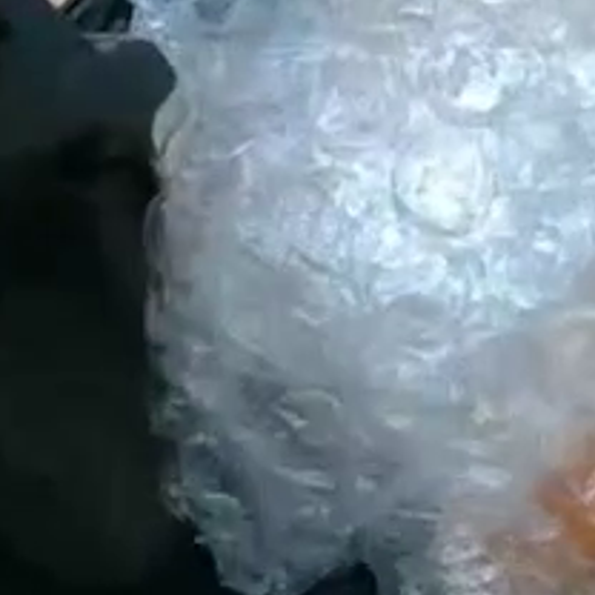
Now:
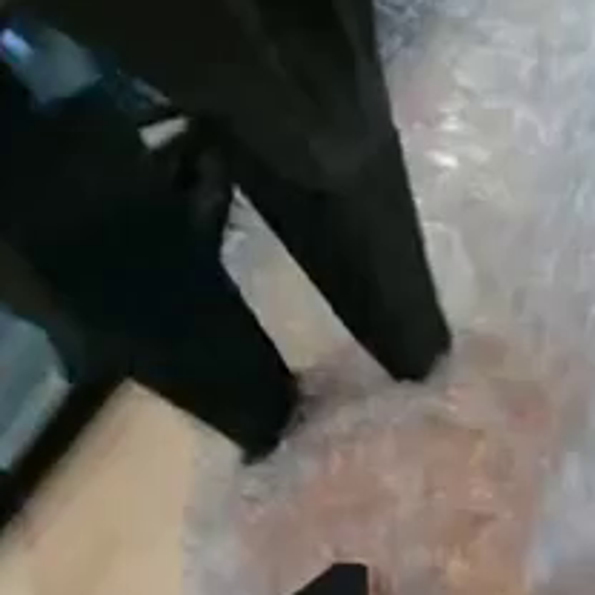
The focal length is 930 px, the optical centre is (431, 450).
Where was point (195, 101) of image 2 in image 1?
moved
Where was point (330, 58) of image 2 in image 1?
moved
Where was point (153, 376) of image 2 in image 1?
moved
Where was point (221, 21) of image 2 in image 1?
moved
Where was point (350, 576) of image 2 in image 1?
on the gripper
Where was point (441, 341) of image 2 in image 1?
moved
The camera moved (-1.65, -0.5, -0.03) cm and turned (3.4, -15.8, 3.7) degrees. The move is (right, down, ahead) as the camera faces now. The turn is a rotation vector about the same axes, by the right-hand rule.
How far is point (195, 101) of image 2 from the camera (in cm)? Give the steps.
In image 1: it moved, so can't triangulate
Estimated depth ≈ 12.1 cm
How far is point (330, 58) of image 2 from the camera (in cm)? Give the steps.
In image 1: it moved, so can't triangulate
Estimated depth ≈ 12.2 cm
